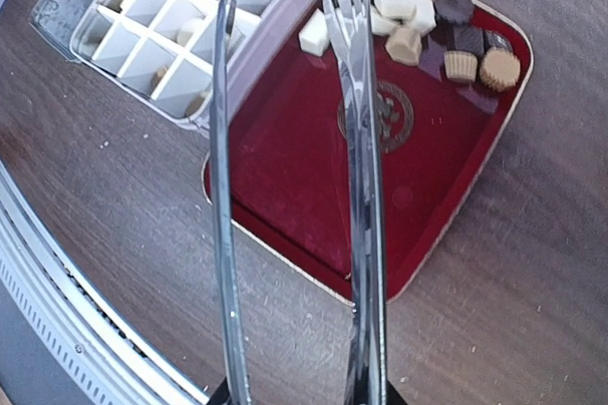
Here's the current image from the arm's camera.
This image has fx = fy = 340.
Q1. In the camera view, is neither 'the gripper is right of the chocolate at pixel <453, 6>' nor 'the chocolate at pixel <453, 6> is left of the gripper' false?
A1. no

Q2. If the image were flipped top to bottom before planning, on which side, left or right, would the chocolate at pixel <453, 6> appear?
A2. right

